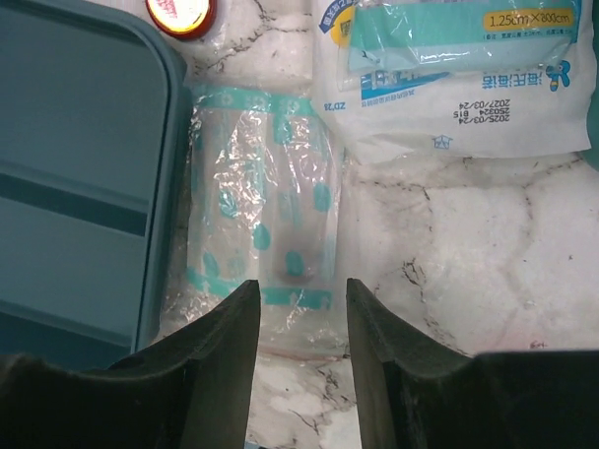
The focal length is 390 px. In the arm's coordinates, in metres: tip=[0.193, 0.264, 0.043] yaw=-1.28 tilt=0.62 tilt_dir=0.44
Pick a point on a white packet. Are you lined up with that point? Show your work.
White packet: at (508, 113)
Going straight down, the gripper lands at: (311, 265)
Offset right in the picture ≈ 0.072 m
Offset up in the picture ≈ 0.064 m
Picture right, in the arm's axes = (cos(yaw), sin(yaw)) = (cos(-1.28), sin(-1.28)) = (0.287, -0.958)
Picture up, in the arm's axes = (-sin(yaw), cos(yaw)) = (0.958, 0.287)
Move = offset right × picture right + offset up × picture up = 0.072 × (0.287, -0.958) + 0.064 × (0.958, 0.287) = (0.082, -0.051) m
Goal = tip + move = (0.193, 0.264) + (0.082, -0.051) = (0.275, 0.213) m
Distance to move = √(0.082² + (-0.051)²) = 0.097 m
Lined up (within 0.02 m)? 0.097 ≥ 0.02, so no
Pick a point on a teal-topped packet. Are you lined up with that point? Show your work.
Teal-topped packet: at (397, 34)
Going straight down, the gripper lands at: (311, 265)
Offset right in the picture ≈ 0.033 m
Offset up in the picture ≈ 0.089 m
Picture right, in the arm's axes = (cos(yaw), sin(yaw)) = (cos(-1.28), sin(-1.28)) = (0.287, -0.958)
Picture up, in the arm's axes = (-sin(yaw), cos(yaw)) = (0.958, 0.287)
Move = offset right × picture right + offset up × picture up = 0.033 × (0.287, -0.958) + 0.089 × (0.958, 0.287) = (0.095, -0.006) m
Goal = tip + move = (0.193, 0.264) + (0.095, -0.006) = (0.288, 0.258) m
Distance to move = √(0.095² + (-0.006)²) = 0.095 m
Lined up (within 0.02 m)? 0.095 ≥ 0.02, so no
